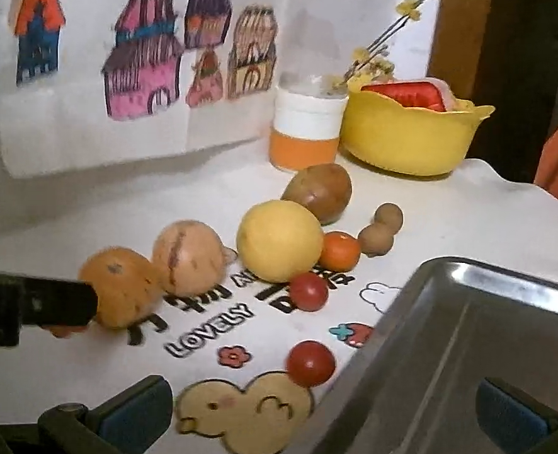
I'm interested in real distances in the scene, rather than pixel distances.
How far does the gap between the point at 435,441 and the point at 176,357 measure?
0.144 meters

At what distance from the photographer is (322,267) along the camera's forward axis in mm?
354

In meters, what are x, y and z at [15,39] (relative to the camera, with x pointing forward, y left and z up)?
(0.298, 0.202, 0.145)

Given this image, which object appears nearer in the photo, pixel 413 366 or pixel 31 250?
pixel 413 366

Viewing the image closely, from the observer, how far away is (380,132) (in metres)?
0.537

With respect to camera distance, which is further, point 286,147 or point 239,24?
point 286,147

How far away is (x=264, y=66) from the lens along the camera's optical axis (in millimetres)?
511

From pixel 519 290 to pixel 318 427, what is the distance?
8.73 inches

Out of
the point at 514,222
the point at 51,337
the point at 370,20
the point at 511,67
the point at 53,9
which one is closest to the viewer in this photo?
the point at 51,337

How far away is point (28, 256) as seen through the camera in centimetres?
32.0

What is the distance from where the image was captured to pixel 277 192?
1.598ft

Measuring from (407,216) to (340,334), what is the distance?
222 mm

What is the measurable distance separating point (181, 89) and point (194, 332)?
0.818ft

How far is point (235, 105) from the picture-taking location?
493 millimetres

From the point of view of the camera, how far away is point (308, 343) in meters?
0.241

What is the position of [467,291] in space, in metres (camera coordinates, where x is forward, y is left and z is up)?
(0.339, -0.144, -0.048)

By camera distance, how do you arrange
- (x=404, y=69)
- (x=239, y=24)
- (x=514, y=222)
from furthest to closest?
(x=404, y=69), (x=514, y=222), (x=239, y=24)

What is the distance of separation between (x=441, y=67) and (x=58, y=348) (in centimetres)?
64.8

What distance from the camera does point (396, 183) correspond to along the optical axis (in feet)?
1.831

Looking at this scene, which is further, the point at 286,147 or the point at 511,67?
the point at 511,67

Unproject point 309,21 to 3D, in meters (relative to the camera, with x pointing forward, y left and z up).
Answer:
(0.543, -0.033, 0.255)

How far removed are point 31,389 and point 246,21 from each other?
40.0 cm

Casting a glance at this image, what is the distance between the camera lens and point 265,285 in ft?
1.065
